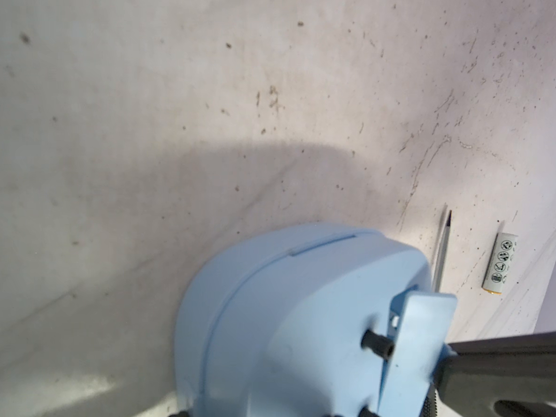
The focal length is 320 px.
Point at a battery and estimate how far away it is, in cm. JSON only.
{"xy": [506, 241], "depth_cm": 26.4}
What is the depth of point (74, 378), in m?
0.09
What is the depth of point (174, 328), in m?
0.10
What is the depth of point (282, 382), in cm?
8.0
